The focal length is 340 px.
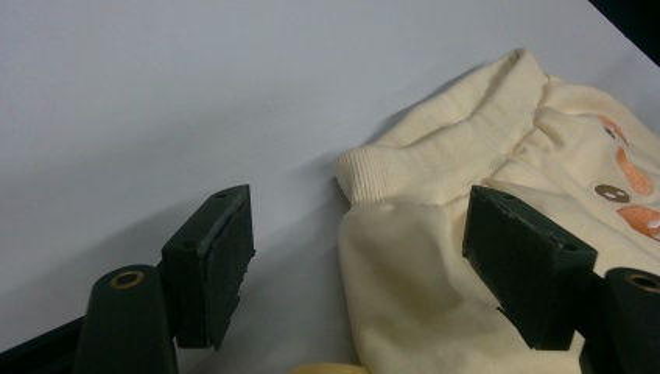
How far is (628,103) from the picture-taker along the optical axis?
0.318m

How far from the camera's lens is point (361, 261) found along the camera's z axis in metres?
0.100

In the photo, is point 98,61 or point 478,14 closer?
point 98,61

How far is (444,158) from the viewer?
153 millimetres

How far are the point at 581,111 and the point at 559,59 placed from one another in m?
0.114

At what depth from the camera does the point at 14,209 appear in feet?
0.335

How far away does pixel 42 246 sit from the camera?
101 millimetres

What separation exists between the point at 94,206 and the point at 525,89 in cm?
22.8

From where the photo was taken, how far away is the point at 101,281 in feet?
0.204

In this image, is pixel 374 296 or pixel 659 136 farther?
pixel 659 136

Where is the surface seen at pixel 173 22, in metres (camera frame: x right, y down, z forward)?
(-0.073, -0.077, 0.157)

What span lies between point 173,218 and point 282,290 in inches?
1.81

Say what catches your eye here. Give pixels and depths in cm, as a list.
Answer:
- ribbed hem (435, 151): 15.4 cm

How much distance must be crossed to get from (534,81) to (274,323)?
0.209 metres

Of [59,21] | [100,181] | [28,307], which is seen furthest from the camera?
[59,21]

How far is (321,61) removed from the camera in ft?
0.602

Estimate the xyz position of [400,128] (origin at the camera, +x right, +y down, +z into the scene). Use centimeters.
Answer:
(3.4, -2.8, 16.4)

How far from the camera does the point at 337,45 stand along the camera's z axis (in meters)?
0.194
